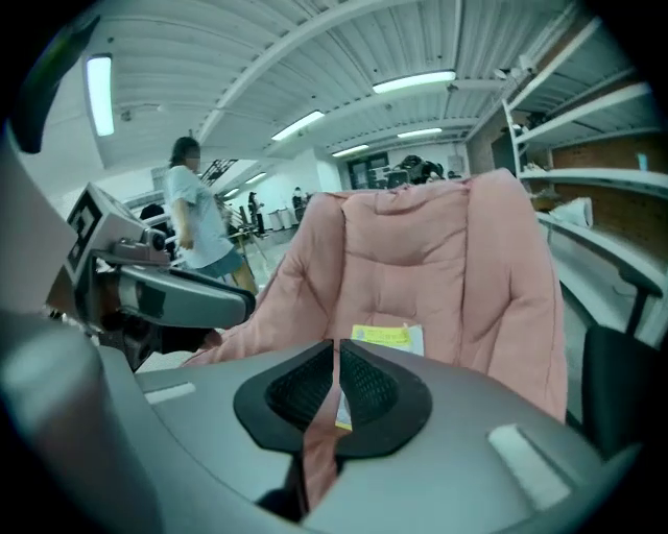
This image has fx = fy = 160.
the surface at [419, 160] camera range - 1.47 m
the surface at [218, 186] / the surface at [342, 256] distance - 6.23 m
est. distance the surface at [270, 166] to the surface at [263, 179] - 0.56 m
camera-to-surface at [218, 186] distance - 4.40 m
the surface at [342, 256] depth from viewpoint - 0.49 m
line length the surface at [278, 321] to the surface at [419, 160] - 2.03 m
